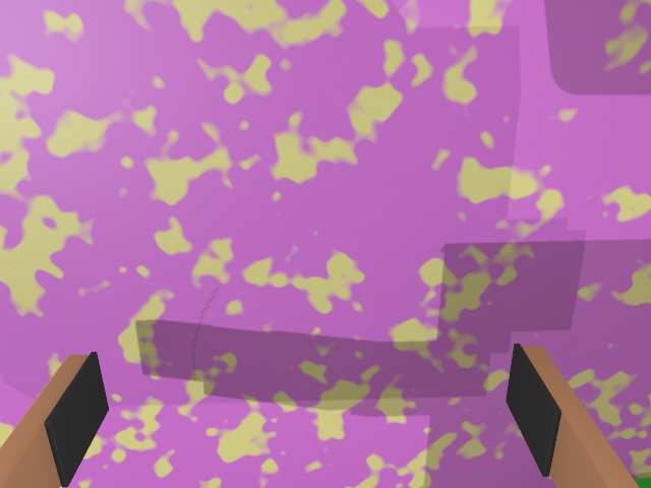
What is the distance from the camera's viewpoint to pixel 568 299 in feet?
0.313

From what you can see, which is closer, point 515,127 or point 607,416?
point 515,127

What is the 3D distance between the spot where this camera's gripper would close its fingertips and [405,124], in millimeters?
43

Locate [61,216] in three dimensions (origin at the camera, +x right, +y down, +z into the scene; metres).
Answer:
(-0.043, -0.005, 0.087)

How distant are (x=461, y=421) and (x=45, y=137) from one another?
89 mm

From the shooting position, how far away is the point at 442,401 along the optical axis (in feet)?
0.338

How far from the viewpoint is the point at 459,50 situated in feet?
0.261

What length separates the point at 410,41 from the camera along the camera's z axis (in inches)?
3.11

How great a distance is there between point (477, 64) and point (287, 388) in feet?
0.213

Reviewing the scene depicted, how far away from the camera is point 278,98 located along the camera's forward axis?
8.1 cm

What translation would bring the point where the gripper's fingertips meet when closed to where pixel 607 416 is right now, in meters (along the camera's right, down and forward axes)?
(0.058, 0.012, 0.018)

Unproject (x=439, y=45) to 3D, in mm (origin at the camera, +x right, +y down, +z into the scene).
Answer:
(17, -29, 79)

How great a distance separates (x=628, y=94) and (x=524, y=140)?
17 millimetres

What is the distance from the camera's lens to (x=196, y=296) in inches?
3.68

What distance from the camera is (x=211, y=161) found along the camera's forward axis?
8.5 cm

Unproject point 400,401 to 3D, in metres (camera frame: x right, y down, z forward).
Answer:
(0.014, 0.030, 0.103)

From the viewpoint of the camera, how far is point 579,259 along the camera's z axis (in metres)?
0.093

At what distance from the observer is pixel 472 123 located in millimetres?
84

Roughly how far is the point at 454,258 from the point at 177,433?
2.45 inches

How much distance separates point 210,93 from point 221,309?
3.7 centimetres

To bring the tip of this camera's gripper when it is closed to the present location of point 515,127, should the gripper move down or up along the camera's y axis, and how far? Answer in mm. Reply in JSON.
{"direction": "up", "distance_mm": 40}

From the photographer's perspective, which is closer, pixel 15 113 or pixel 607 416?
pixel 15 113

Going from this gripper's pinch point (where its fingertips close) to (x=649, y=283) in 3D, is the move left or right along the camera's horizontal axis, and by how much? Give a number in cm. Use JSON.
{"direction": "right", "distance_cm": 6.0}

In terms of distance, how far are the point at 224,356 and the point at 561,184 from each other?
65mm
